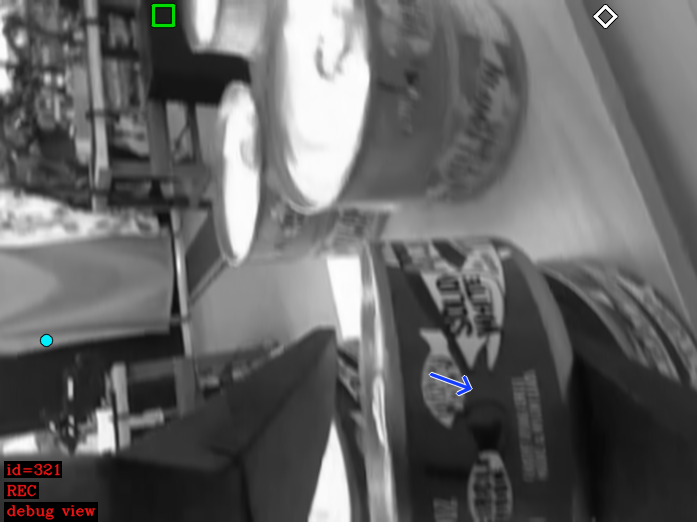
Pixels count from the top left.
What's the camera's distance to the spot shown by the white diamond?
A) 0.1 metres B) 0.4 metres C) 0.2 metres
C
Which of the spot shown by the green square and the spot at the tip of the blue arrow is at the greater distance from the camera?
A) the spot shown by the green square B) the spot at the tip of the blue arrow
A
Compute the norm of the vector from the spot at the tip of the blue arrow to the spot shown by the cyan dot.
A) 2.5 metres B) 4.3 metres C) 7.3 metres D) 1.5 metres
B
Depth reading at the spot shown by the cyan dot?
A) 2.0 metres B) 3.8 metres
B
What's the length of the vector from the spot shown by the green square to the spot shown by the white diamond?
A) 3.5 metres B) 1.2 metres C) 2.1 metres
A
